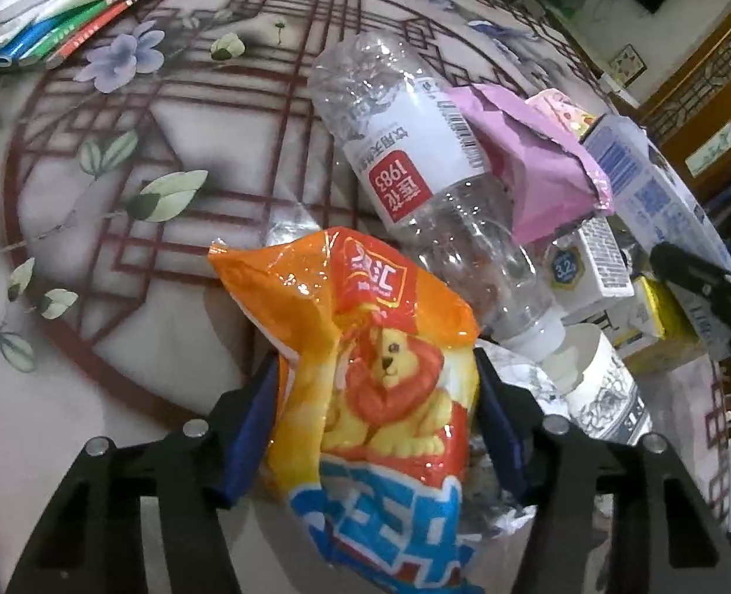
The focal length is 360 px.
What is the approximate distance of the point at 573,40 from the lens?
6.424 feet

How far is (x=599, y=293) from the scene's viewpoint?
13.6 centimetres

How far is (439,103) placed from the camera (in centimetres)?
13.4

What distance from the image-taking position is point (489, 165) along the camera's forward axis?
14.0cm

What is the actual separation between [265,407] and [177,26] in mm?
281

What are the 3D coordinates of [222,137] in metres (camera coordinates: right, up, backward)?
(-0.077, 0.083, -0.167)

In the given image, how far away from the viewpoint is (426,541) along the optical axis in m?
0.07

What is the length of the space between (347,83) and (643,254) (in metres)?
0.17

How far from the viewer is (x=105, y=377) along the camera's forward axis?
11.2 centimetres

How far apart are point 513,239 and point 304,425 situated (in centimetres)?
10.8

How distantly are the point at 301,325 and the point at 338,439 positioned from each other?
0.04 meters

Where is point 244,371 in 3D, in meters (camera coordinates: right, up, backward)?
(-0.047, -0.029, -0.132)

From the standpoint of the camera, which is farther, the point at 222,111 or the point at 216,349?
the point at 222,111

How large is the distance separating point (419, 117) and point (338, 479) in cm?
13.1

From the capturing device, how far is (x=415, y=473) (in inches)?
3.09

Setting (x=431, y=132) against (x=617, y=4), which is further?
(x=617, y=4)

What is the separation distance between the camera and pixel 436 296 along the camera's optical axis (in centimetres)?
12.1

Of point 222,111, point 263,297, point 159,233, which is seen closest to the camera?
point 263,297

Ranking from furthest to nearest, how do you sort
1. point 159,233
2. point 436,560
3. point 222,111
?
point 222,111, point 159,233, point 436,560

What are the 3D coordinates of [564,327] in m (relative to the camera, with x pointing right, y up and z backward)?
(0.094, -0.016, -0.152)

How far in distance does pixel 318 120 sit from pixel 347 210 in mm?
65

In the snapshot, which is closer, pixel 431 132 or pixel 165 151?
pixel 431 132

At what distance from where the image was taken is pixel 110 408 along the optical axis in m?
0.11
